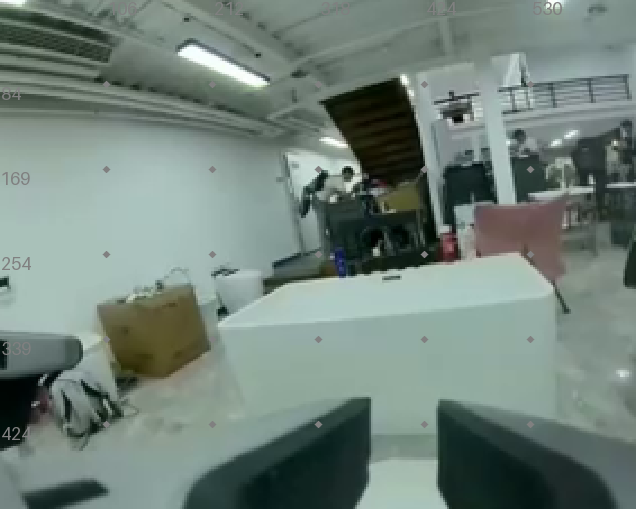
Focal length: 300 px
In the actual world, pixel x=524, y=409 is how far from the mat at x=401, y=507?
59 centimeters or so.
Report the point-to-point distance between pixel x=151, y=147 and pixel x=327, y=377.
About 338 centimeters, straight-line.
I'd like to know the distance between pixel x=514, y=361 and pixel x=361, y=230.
About 286 centimeters.
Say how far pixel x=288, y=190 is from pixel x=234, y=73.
I get 293 centimeters.
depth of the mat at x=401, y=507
It's about 81 centimeters away.
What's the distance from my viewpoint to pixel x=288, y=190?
Maybe 565 centimeters.
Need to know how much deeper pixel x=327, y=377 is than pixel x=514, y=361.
About 34 centimeters further away.
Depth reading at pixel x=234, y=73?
Looks like 279 centimeters.
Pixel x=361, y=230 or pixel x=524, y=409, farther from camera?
My answer is pixel x=361, y=230.
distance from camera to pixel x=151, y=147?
It's roughly 339 centimeters from the lens.
